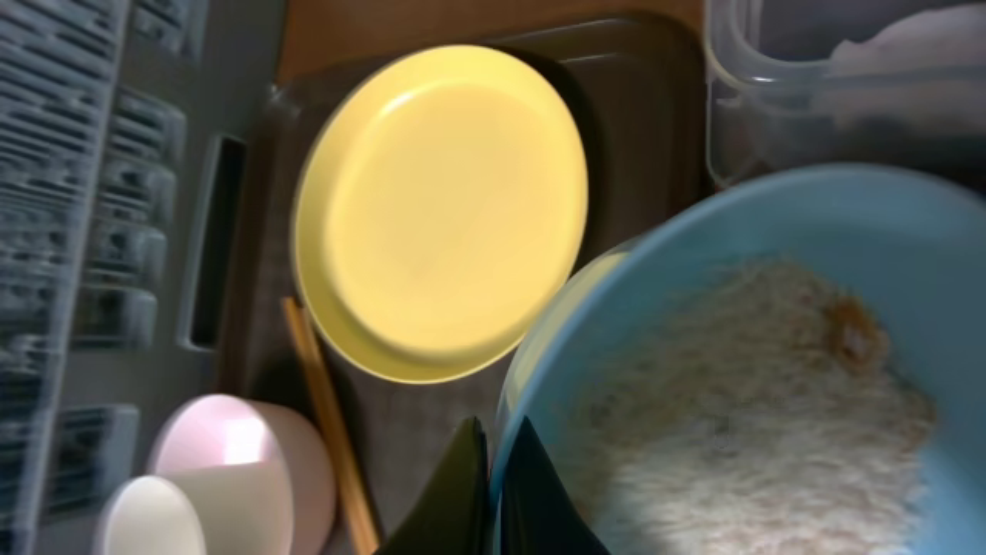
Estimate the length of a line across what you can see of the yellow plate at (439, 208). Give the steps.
Real span ≈ 18.6 cm
Edge pixels: (336, 345), (542, 78)
Apparent span = √((542 − 336)² + (345 − 78)²) = 337 px
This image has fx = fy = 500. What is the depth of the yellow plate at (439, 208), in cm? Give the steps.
Depth = focal length × real span / apparent span = 500 × 18.6 / 337 = 27.6 cm
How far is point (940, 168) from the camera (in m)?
0.188
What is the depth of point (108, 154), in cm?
29.0
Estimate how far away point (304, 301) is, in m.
0.325
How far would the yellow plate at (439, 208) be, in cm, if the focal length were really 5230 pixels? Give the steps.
Depth = focal length × real span / apparent span = 5230 × 18.6 / 337 = 288.7 cm
